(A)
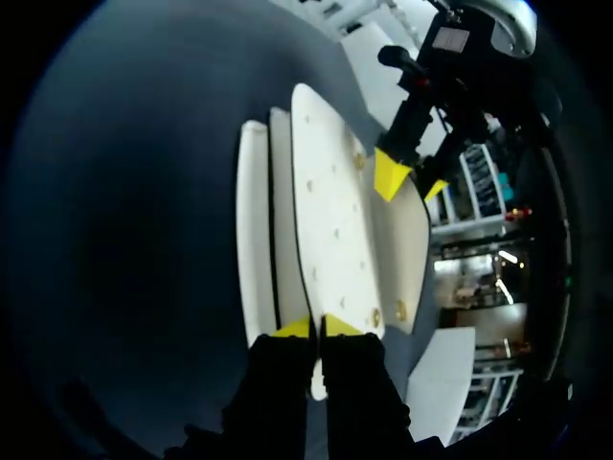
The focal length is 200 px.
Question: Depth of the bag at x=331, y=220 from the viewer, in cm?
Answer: 13.0 cm

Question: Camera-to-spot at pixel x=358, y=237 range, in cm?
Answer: 16.0 cm

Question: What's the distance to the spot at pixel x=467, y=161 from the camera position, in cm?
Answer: 187.3 cm

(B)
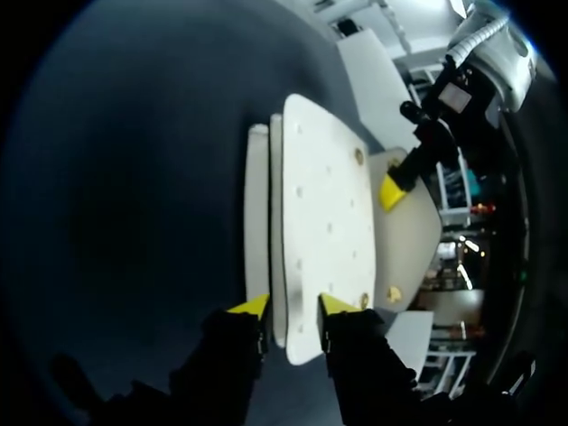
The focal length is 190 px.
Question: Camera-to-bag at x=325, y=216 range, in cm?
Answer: 13.6 cm

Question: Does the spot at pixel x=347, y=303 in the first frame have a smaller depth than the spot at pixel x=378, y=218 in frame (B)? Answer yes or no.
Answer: Yes

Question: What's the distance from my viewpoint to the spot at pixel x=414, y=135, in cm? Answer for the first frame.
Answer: 12.8 cm

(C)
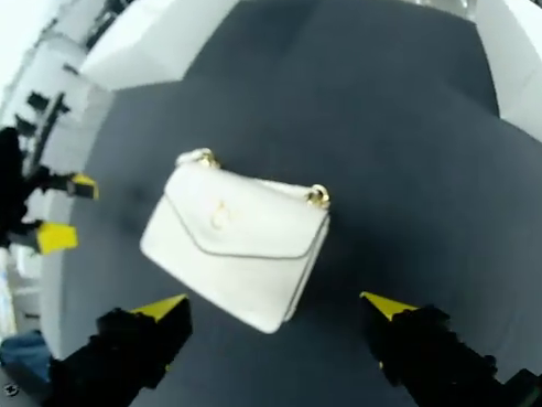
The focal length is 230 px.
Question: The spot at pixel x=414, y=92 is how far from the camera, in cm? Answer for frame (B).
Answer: 219.1 cm

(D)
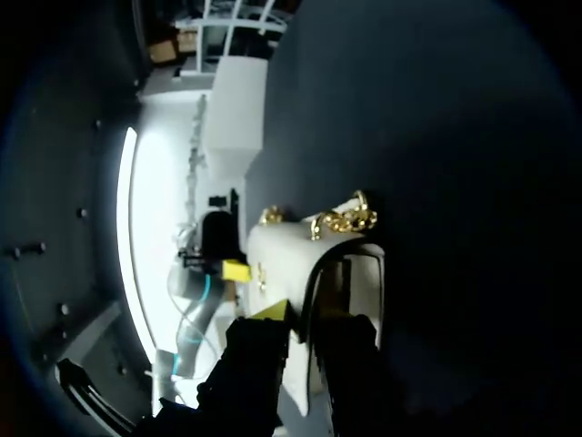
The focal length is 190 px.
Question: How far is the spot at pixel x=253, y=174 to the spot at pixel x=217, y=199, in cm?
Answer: 162.9 cm

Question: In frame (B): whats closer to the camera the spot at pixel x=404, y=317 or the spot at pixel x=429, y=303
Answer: The spot at pixel x=404, y=317

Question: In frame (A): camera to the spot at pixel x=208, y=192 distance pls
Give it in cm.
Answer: 12.3 cm

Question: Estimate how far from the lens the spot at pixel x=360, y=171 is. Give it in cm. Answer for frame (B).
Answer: 18.1 cm

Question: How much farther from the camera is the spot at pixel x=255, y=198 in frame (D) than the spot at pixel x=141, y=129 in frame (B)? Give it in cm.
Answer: 40.9 cm

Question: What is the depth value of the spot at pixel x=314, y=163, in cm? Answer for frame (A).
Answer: 11.9 cm

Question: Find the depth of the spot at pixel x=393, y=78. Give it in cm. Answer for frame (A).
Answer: 32.1 cm

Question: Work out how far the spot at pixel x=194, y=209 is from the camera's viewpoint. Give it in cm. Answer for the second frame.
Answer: 12.8 cm

